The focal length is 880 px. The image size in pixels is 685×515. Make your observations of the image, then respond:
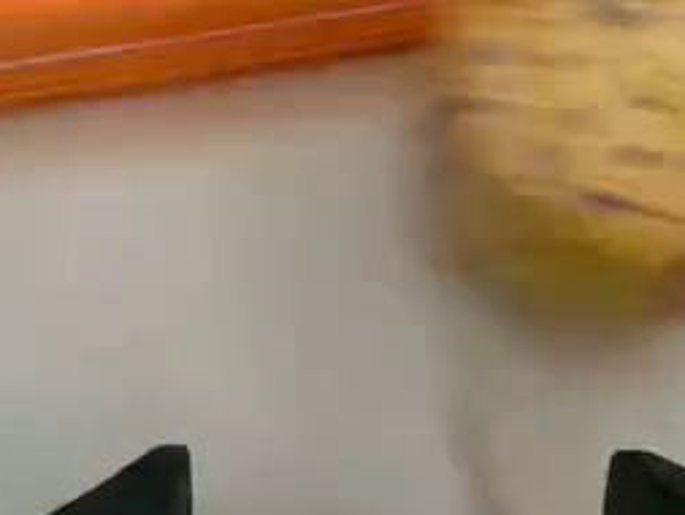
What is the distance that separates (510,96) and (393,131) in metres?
0.033

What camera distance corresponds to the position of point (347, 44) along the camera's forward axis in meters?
0.167

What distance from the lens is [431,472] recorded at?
14.1cm

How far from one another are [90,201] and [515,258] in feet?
0.244

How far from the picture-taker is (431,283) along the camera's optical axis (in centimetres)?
15.4

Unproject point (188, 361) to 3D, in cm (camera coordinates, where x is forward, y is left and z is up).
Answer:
(14.5, 2.6, -1.8)

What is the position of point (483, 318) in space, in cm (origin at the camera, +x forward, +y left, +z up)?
(15.2, -2.4, -1.1)

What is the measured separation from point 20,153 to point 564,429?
106mm

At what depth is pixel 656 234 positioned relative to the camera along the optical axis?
12.8 cm

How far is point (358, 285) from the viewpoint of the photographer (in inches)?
6.01

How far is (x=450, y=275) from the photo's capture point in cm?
15.5

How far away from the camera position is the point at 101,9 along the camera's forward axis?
0.151 m

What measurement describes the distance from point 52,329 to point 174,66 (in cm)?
5.3

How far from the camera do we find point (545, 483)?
0.141 m

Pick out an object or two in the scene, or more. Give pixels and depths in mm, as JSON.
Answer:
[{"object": "container", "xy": [661, 96], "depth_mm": 135}]
